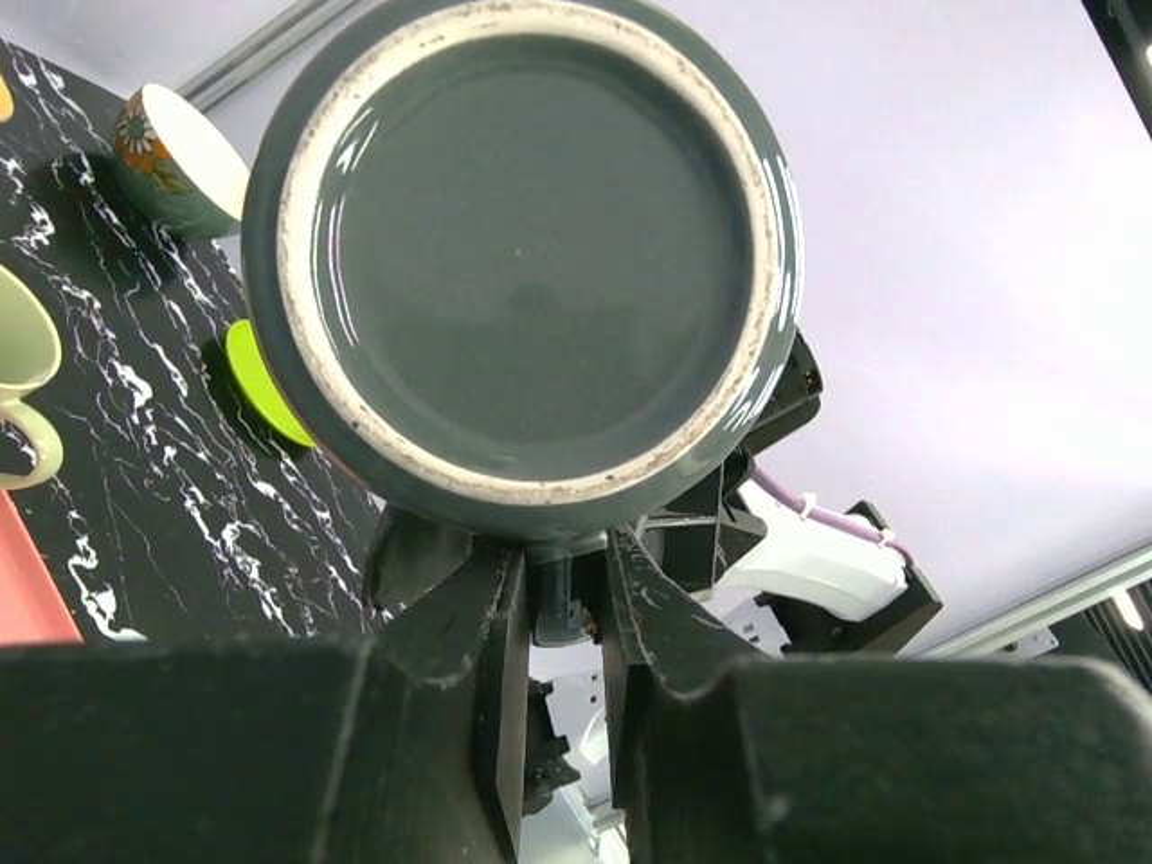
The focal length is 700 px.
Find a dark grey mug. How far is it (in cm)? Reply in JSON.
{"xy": [522, 220], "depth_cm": 11.3}
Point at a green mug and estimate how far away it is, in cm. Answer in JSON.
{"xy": [29, 341], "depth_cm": 36.9}
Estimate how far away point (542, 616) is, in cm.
13.6
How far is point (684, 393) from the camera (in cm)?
11.6
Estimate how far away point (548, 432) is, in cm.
11.7
